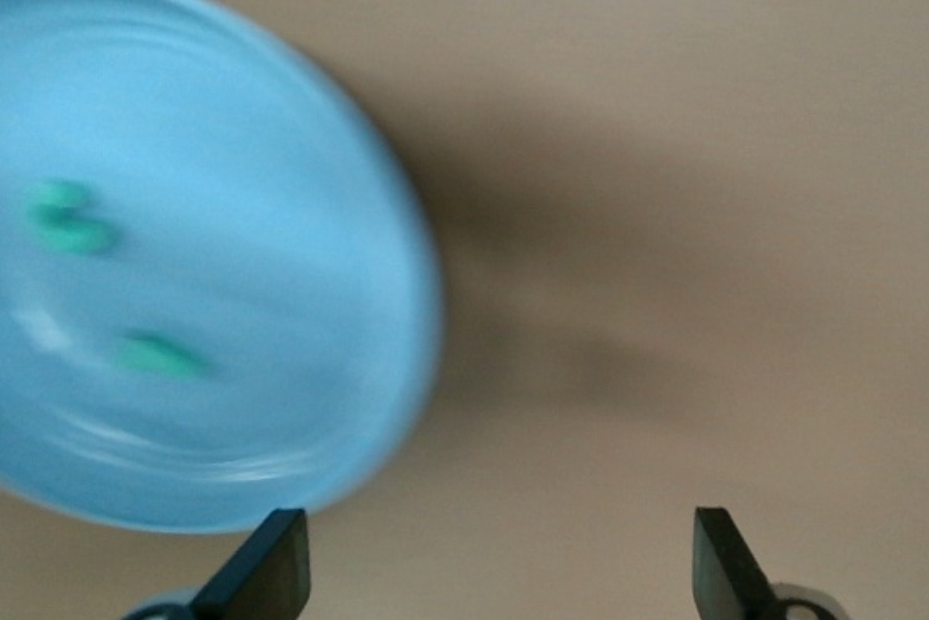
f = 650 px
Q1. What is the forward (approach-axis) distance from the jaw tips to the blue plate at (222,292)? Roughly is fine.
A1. Along the tool axis, the blue plate at (222,292) sits beyond the tool tip by 8 centimetres.

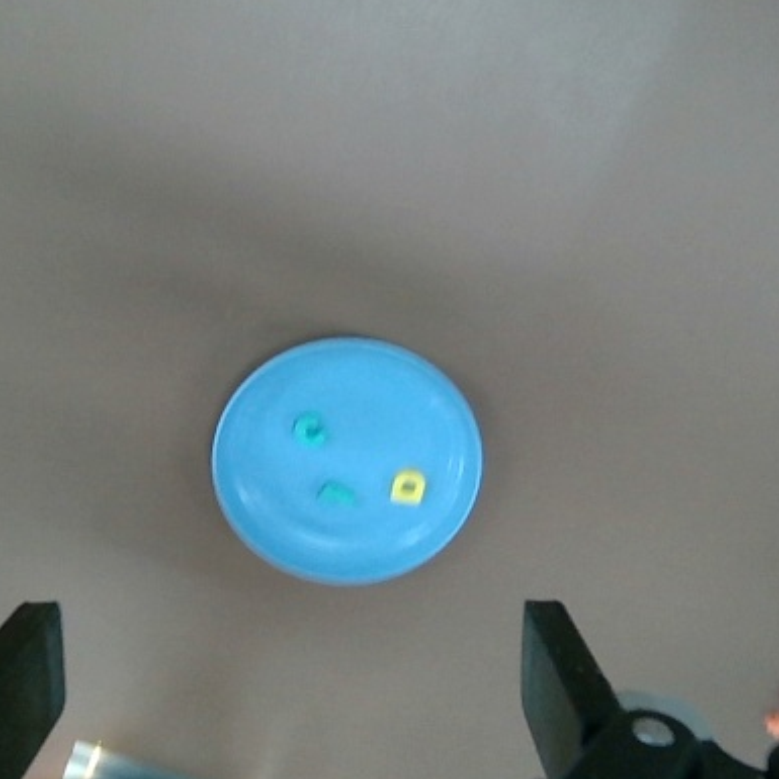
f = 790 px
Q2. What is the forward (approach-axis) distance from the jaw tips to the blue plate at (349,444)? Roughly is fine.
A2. Along the tool axis, the blue plate at (349,444) sits beyond the tool tip by 42 centimetres.

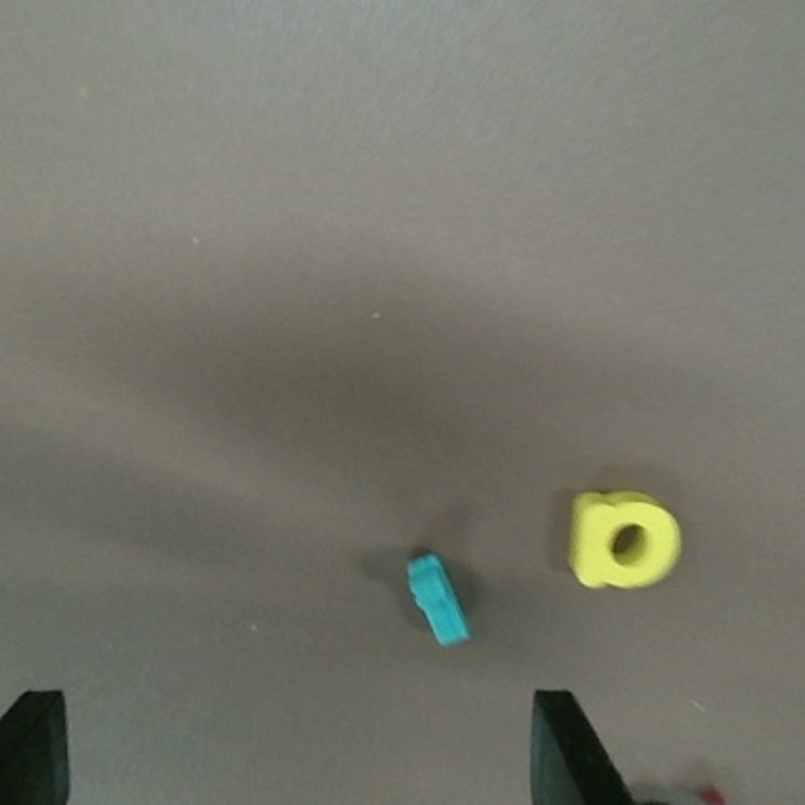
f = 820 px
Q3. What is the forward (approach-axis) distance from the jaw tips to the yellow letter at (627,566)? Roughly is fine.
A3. Along the tool axis, the yellow letter at (627,566) sits beyond the tool tip by 4 centimetres.

